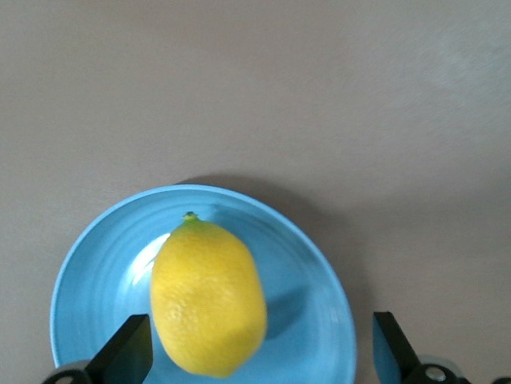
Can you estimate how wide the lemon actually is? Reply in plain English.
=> The width across the lemon works out to 5.9 cm.
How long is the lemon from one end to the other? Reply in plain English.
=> The actual length of the lemon is close to 9.1 cm.
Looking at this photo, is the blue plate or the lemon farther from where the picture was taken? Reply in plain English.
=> Seen from the camera, of the blue plate and the lemon the further one is the blue plate.
